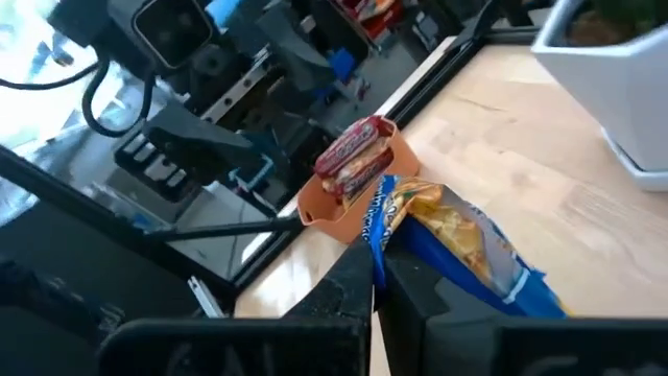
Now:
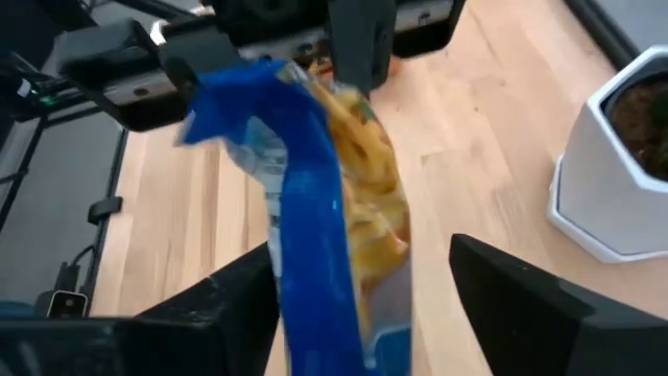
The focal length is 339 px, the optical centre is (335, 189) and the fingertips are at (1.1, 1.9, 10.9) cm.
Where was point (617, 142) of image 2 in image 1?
[582, 50]
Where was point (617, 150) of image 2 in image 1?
[586, 54]
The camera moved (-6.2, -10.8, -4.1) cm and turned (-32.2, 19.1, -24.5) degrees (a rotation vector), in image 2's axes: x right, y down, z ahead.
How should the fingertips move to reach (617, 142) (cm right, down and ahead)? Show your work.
Match in image 1: (582, 50)
Lens distortion: small
Without the rotation = (582, 50) rotated by (32.2, -19.1, 24.5) degrees = (569, -59)
Parallax in y = -59 - 142 = -201 px
Pixels from centre = -59 - 189 = -248 px
Depth = (focal length · move down - pixels from centre · move ahead) / parallax = (339 · (-10.8) - (-248) · (-4.1)) / (-201) = (-3661.2 - 1016.8) / (-201) = -4678 / (-201) = 23.3 cm
Right of the camera ≈ 19.7 cm
Down from the camera ≈ -3.3 cm
From the fingertips = (right, down, depth) - fingertips = (19.7, -3.3, 23.3) - (1.1, 1.9, 10.9) = (18.6, -5.2, 12.4) cm
Between the fingers? no
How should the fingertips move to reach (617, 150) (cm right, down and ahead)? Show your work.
Match in image 1: (586, 54)
Lens distortion: small
Without the rotation = (586, 54) rotated by (32.2, -19.1, 24.5) degrees = (568, -51)
Parallax in y = -51 - 150 = -201 px
Pixels from centre = -51 - 189 = -240 px
Depth = (focal length · move down - pixels from centre · move ahead) / parallax = (339 · (-10.8) - (-240) · (-4.1)) / (-201) = (-3661.2 - 984) / (-201) = -4645.2 / (-201) = 23.1 cm
Right of the camera ≈ 19.5 cm
Down from the camera ≈ -2.7 cm
From the fingertips = (right, down, depth) - fingertips = (19.5, -2.7, 23.1) - (1.1, 1.9, 10.9) = (18.4, -4.6, 12.2) cm
Between the fingers? no
